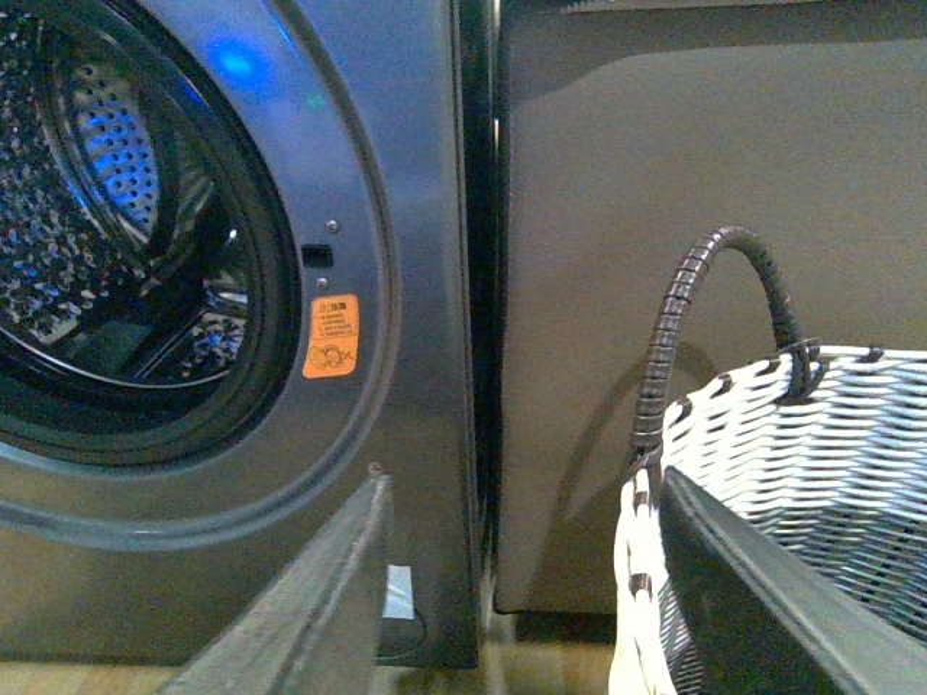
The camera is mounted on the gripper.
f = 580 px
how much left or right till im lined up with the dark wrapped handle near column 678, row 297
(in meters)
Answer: 0.076 m right, more or less.
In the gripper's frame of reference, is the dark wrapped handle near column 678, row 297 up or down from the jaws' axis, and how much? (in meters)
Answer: Move the gripper 0.024 m down.
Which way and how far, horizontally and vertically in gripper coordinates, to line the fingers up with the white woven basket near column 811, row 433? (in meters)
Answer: Go 0.189 m right and 0.132 m down.
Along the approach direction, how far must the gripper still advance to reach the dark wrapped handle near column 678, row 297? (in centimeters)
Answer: Roughly 13.1 cm ahead of the tips.
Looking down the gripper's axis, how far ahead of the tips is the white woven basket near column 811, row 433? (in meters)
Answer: Still 0.184 m.
